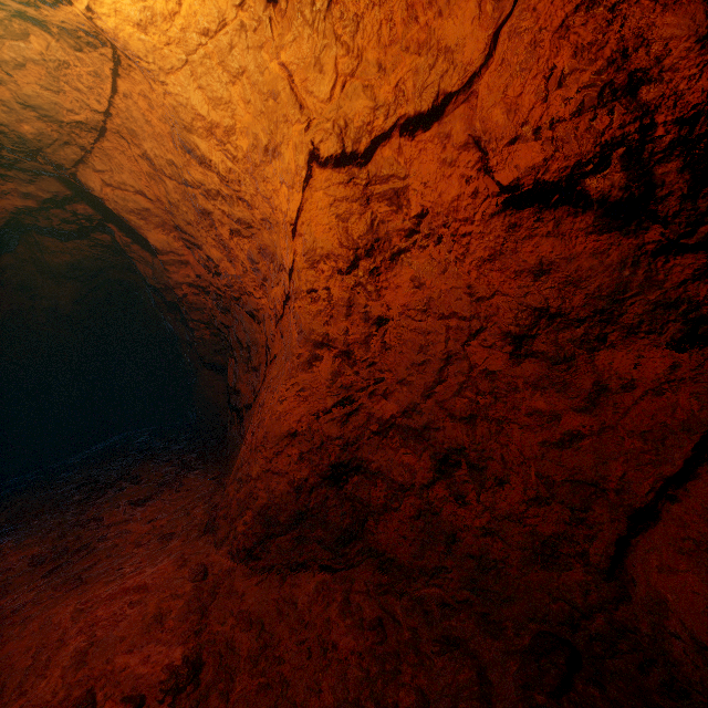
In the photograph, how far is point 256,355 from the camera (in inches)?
163

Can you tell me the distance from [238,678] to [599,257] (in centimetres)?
233

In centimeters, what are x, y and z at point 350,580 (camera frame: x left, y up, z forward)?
(2, -128, 200)

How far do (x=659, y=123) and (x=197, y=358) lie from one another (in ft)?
18.8

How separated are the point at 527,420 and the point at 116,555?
3.01m

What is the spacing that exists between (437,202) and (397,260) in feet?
1.42

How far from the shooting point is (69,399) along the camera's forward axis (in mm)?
5793

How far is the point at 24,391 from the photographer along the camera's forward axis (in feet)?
17.8

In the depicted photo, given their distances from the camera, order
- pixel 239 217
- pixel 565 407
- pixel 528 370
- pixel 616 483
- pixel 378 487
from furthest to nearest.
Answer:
pixel 239 217 → pixel 378 487 → pixel 528 370 → pixel 565 407 → pixel 616 483

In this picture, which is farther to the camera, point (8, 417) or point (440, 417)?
point (8, 417)

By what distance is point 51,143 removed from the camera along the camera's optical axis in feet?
12.8

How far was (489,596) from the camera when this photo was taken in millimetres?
1602

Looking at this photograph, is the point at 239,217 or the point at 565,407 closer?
the point at 565,407

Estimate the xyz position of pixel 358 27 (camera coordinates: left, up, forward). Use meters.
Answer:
(-0.03, 1.94, 2.10)

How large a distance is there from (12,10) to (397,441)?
473 cm

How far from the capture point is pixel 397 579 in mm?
1938

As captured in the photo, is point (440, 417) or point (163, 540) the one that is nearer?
point (440, 417)

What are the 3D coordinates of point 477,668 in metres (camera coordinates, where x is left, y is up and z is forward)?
(-0.47, -1.21, 1.36)

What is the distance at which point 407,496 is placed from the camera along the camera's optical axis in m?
2.04

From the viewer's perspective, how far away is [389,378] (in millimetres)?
2309

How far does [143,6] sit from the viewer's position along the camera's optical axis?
253 cm

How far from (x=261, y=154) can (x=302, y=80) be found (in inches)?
27.7

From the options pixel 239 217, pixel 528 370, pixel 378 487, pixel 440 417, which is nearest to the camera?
pixel 528 370
